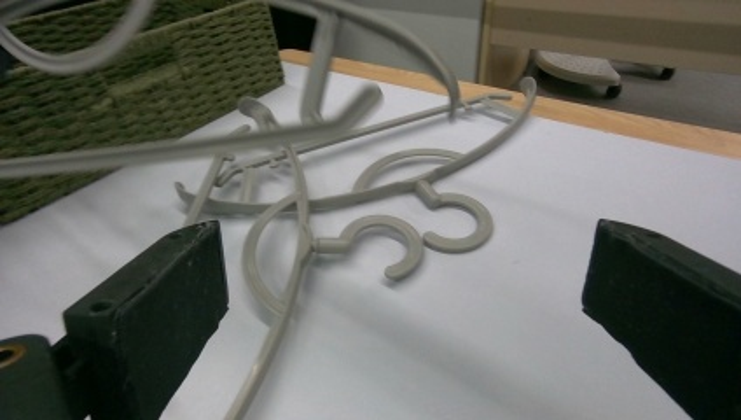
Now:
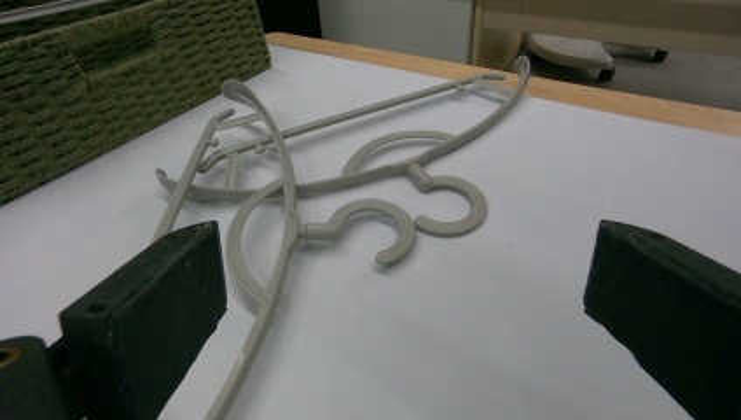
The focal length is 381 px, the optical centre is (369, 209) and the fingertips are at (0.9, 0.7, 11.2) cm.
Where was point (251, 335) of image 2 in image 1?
[266, 344]
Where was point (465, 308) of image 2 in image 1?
[471, 322]
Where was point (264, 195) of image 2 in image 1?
[279, 209]
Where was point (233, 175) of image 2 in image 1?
[248, 189]
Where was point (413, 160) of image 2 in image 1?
[421, 177]
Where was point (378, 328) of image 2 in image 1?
[386, 340]
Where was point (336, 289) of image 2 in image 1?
[346, 302]
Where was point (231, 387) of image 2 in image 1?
[246, 394]
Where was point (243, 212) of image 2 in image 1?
[258, 225]
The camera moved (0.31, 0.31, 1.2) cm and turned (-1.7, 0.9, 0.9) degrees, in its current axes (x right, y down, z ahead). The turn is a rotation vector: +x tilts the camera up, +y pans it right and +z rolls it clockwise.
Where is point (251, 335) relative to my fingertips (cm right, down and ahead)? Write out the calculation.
Match in image 1: (266, 344)
Lens distortion: small, but there's too little parallax to triangulate reliably
Depth: about 22.2 cm
Right of the camera = (x - centre x) * depth / focal length = (251 - 369) * 22.2 / 381 = -6.9 cm
Down from the camera = (y - centre y) * depth / focal length = (335 - 209) * 22.2 / 381 = 7.3 cm
Offset = (right, down, depth) - fingertips = (-6.9, 7.3, 22.2) - (0.9, 0.7, 11.2) = (-7.8, 6.6, 11.0) cm
Would the fingertips close on that exact spot? no
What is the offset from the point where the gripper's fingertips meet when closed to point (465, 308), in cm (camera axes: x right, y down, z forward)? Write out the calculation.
Match in image 1: (471, 322)
Lens distortion: small
Corrected for the turn = (471, 322) rotated by (1.7, -0.9, -0.9) degrees = (465, 308)
Shift in x = 465 - 465 = 0 px, too small to triangulate
Depth: about 23.4 cm
Right of the camera = (x - centre x) * depth / focal length = (465 - 369) * 23.4 / 381 = 5.9 cm
Down from the camera = (y - centre y) * depth / focal length = (308 - 209) * 23.4 / 381 = 6.1 cm
Offset = (right, down, depth) - fingertips = (5.9, 6.1, 23.4) - (0.9, 0.7, 11.2) = (5.0, 5.4, 12.2) cm
Would the fingertips close on that exact spot? no
